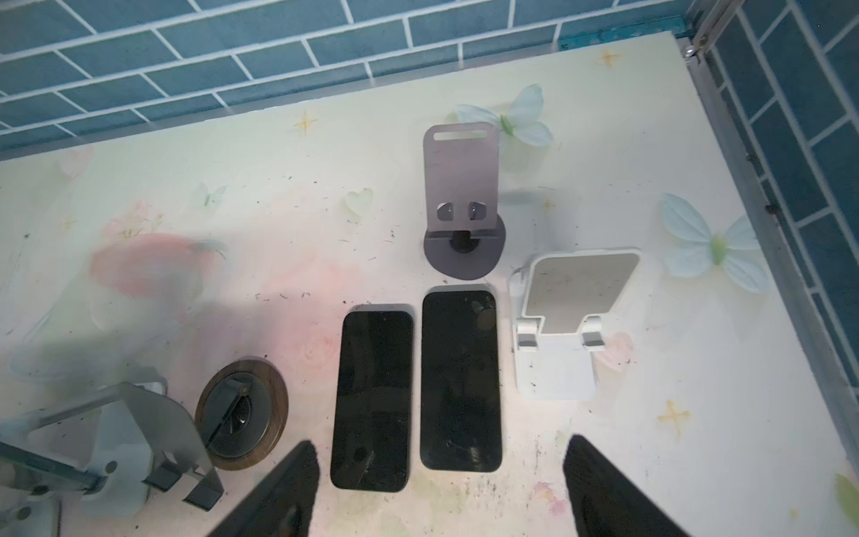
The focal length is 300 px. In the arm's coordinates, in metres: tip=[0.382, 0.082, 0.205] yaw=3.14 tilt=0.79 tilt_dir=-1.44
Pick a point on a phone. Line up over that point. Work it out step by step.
Phone: at (374, 379)
Going straight down, the gripper lands at: (462, 409)
Error right in the image ≈ -0.084 m
Error up in the image ≈ 0.023 m
Image right, in the arm's axes = (cos(yaw), sin(yaw)) = (cos(3.14), sin(3.14)) = (-1.000, 0.002)
Image up, in the arm's axes = (-sin(yaw), cos(yaw)) = (-0.002, -1.000)
Move = error right * image right + error up * image up = -0.084 * (-1.000, 0.002) + 0.023 * (-0.002, -1.000) = (0.084, -0.023) m
Target = tip + move = (0.382, 0.082) + (0.084, -0.023) = (0.466, 0.059) m
Distance to move = sqrt(0.084^2 + (-0.023)^2) = 0.087 m
Already lined up (within 0.02 m)? 0.087 >= 0.02, so no
